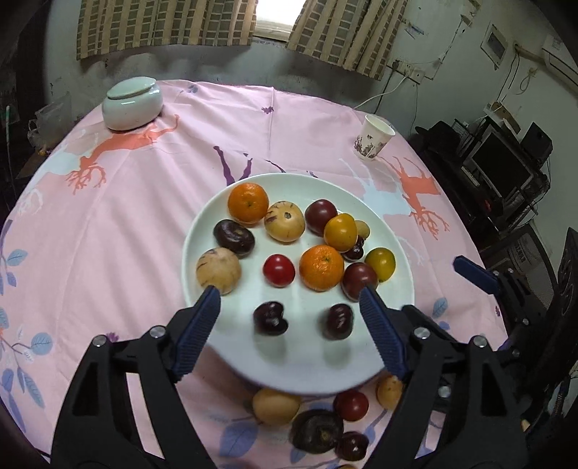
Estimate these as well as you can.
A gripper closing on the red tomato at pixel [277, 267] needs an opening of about 33 mm.
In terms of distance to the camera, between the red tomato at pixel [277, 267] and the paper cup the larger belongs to the paper cup.
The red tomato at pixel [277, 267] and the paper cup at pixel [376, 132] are 339 mm apart.
